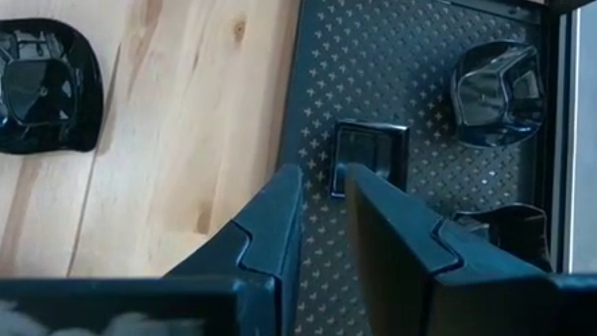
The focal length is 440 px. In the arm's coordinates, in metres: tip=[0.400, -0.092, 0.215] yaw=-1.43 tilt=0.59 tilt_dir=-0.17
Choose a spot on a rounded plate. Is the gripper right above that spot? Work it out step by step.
Rounded plate: pixel (496, 92)
Spot straight below the gripper: (245, 197)
Gap right in the picture: about 0.203 m
Gap up in the picture: about 0.085 m
Picture right, in the arm's axes = (cos(yaw), sin(yaw)) = (cos(-1.43), sin(-1.43)) = (0.140, -0.990)
Picture up, in the arm's axes = (-sin(yaw), cos(yaw)) = (0.990, 0.140)
Move = gap right * picture right + gap up * picture up = 0.203 * (0.140, -0.990) + 0.085 * (0.990, 0.140) = (0.113, -0.189) m
New position = tip + move = (0.400, -0.092) + (0.113, -0.189) = (0.513, -0.281) m
Distance to move = sqrt(0.113^2 + (-0.189)^2) = 0.220 m
Lined up (within 0.02 m)? 0.220 >= 0.02, so no
